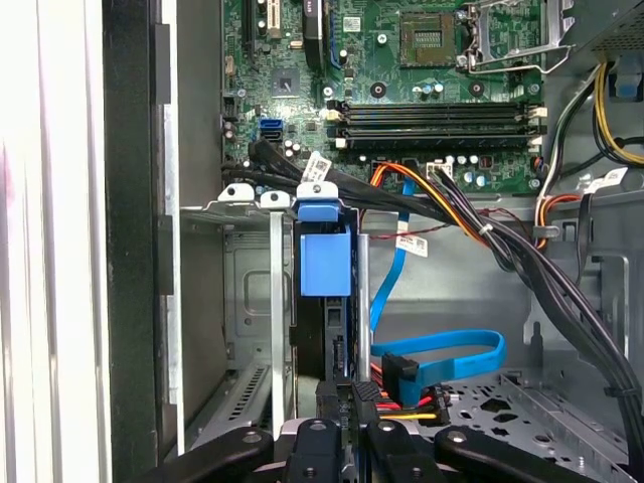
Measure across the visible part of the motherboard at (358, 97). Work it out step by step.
Actual size ~ 24.4 cm
Edge pixels: (223, 97), (541, 97)
Apparent size = 541 - 223 = 318 px
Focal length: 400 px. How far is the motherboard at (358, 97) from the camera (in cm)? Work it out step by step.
Depth = focal length * actual size / apparent size = 400 * 24.4 / 318 = 30.7 cm
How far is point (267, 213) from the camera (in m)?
0.186
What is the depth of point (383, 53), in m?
0.306
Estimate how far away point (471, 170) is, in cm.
30.2
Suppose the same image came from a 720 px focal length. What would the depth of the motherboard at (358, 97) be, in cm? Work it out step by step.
Depth = focal length * actual size / apparent size = 720 * 24.4 / 318 = 55.2 cm
